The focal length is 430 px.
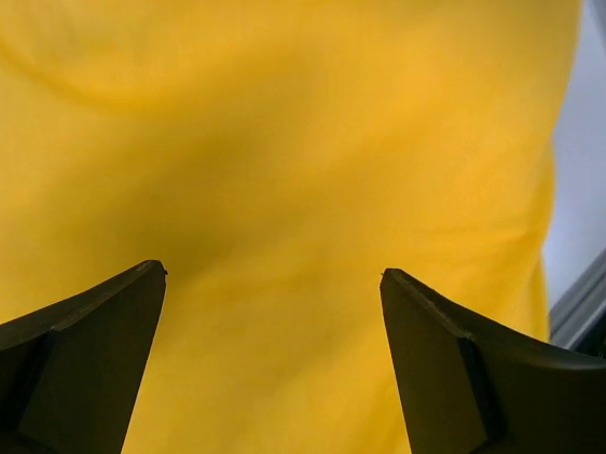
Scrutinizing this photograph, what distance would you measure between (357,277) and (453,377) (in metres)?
0.139

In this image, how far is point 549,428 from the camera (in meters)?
0.058

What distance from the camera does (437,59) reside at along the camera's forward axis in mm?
241

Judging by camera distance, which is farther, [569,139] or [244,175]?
[569,139]

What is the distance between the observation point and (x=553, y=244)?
0.425 m

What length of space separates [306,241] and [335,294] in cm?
3.3

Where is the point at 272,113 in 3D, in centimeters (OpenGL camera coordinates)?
(-1.4, 5.3, -19.8)

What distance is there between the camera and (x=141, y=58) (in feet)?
0.577

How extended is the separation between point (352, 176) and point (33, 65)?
5.83 inches

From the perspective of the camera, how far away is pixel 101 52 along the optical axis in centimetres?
16.9

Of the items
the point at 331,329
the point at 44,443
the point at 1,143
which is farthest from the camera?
the point at 331,329

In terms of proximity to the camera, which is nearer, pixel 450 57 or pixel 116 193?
pixel 116 193

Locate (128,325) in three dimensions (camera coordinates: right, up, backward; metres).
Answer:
(-0.049, -0.028, -0.117)

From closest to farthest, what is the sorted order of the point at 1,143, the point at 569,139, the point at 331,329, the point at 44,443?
the point at 44,443 → the point at 1,143 → the point at 331,329 → the point at 569,139

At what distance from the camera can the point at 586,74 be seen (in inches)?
17.21

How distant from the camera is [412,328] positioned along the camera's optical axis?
4.41 inches

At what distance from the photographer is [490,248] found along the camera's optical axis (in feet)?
0.867

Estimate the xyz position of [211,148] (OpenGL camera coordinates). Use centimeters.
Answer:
(-4.1, 3.5, -18.8)

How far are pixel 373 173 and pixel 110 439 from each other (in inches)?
6.66

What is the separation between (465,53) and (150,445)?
268 millimetres

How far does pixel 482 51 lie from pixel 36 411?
27.7cm

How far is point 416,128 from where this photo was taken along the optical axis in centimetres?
23.9
